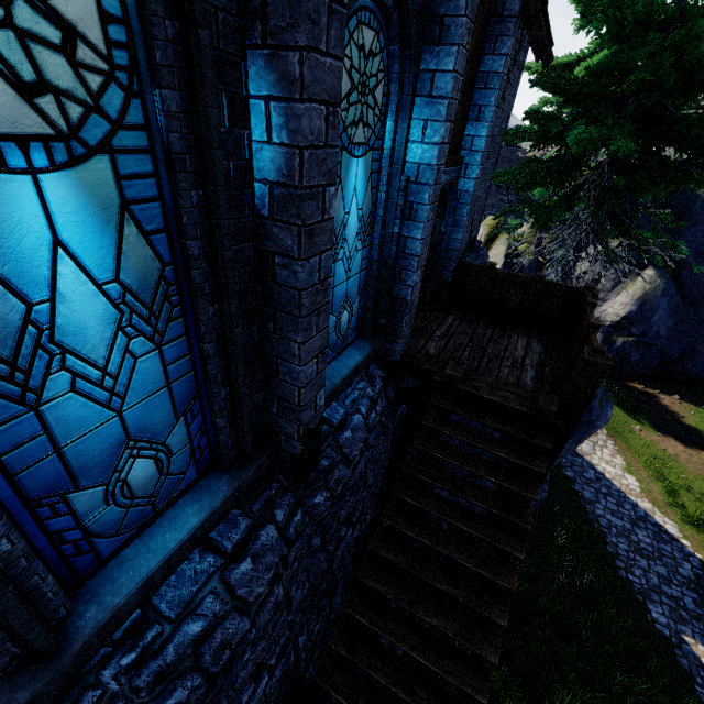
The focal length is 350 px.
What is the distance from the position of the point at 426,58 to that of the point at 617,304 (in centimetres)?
2359

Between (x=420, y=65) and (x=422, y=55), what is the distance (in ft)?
0.30

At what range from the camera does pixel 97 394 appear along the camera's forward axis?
2.06 meters

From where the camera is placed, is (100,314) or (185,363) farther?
(185,363)

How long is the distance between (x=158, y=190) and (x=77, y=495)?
189 centimetres

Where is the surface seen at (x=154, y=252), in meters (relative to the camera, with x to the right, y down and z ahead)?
(-1.17, -0.59, 2.09)

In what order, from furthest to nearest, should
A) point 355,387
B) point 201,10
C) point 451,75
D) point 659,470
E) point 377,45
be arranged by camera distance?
point 659,470
point 355,387
point 451,75
point 377,45
point 201,10

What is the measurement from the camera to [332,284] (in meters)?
4.20

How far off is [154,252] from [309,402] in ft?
6.33

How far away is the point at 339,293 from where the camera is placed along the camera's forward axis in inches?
175

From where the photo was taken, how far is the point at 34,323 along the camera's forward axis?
167 centimetres

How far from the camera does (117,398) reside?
2.18 metres

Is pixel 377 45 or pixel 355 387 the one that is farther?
pixel 355 387

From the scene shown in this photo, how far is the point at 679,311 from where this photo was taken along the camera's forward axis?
2066cm

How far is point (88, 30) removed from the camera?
4.93ft

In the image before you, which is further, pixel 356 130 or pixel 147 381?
pixel 356 130

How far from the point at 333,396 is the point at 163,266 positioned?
2.97 metres

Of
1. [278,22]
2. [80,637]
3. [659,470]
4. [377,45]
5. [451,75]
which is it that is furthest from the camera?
[659,470]

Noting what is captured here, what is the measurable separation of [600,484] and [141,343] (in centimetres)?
1774

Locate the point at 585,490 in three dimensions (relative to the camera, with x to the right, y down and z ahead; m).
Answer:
(9.43, 5.57, 14.20)

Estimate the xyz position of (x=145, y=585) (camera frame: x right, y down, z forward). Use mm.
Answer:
(-1535, 1739, 2619)

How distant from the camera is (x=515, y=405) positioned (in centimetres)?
543

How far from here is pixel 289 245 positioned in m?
2.61
